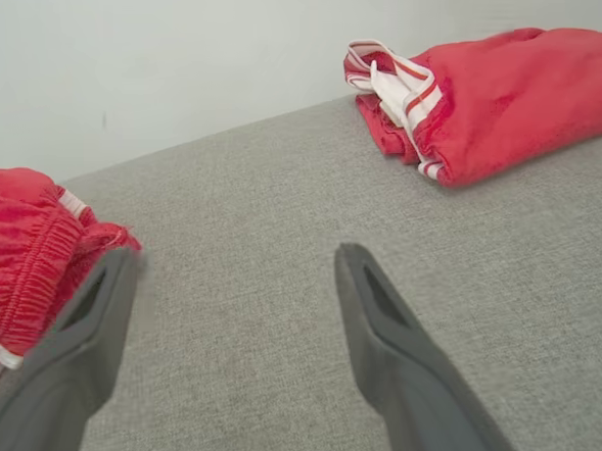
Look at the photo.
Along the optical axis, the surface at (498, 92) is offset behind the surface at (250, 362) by 10.5 cm.
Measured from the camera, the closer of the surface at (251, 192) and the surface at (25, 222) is the surface at (25, 222).
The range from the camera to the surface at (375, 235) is 26.2 cm.
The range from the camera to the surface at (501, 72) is 33.1 cm.
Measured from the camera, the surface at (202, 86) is 59.5 cm away.
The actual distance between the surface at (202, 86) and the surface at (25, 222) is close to 41.1 cm.
